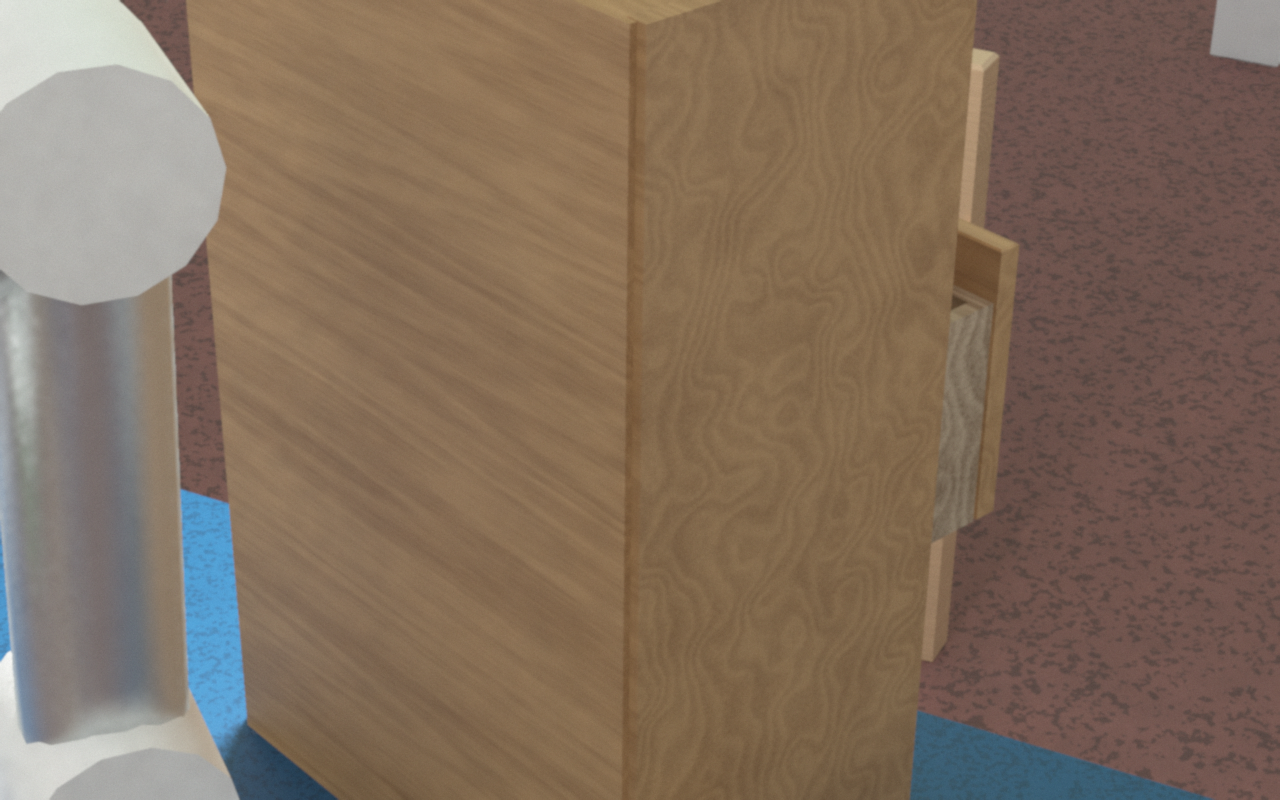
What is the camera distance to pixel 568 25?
35.31 inches

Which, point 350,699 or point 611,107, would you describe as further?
point 350,699

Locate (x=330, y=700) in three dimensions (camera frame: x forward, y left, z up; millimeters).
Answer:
(1219, 153, -149)

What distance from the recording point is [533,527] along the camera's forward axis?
1.026m

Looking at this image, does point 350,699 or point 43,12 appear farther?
point 350,699

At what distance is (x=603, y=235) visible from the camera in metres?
0.923

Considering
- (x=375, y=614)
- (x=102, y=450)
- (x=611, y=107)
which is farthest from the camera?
(x=375, y=614)

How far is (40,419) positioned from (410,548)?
20.9cm

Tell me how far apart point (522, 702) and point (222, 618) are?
0.356 meters

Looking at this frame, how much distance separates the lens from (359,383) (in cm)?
109.5

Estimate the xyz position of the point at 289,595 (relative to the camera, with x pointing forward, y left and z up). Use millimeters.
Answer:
(1215, 173, -97)

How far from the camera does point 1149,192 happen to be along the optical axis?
11.752 ft

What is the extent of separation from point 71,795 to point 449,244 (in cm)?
27.6

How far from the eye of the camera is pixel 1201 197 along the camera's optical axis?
3.569 m

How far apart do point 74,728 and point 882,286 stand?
1.259 ft

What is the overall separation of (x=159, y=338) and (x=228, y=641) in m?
0.433

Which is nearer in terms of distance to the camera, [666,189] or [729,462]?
[666,189]

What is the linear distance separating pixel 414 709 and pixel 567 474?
0.213 metres

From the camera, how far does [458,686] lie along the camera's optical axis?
111.8 cm

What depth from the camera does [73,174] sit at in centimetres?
88.9

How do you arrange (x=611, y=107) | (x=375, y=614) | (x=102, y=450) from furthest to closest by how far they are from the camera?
(x=375, y=614) > (x=102, y=450) > (x=611, y=107)

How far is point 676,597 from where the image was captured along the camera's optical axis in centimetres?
100.8

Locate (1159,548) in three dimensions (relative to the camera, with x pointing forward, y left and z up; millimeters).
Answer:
(2764, -584, -167)
